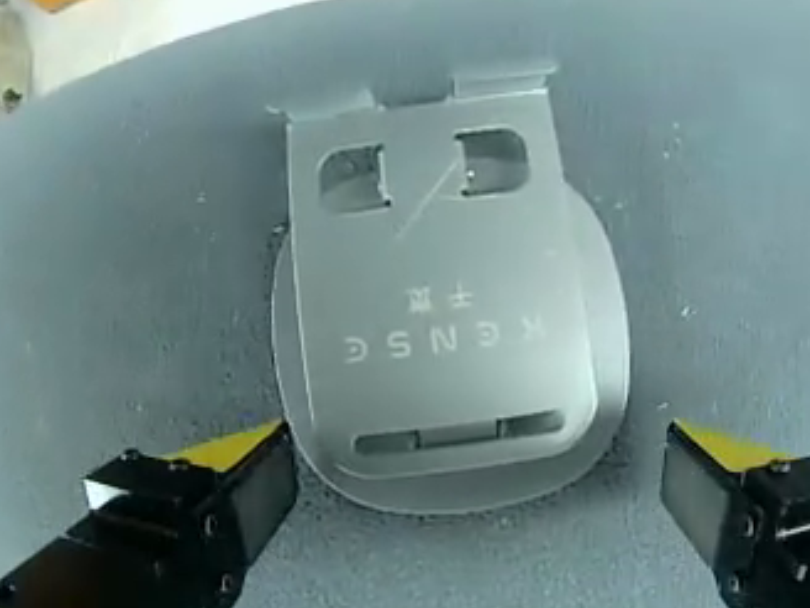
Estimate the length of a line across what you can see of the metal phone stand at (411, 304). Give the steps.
Physical size: about 8.7 cm
Opposite edges: (273, 339), (611, 254)
Size in the image = sqrt((611 - 273)^2 + (339 - 254)^2) = 349 px
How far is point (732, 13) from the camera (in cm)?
14.1
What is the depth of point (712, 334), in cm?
12.5
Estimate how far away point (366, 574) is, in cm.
11.4
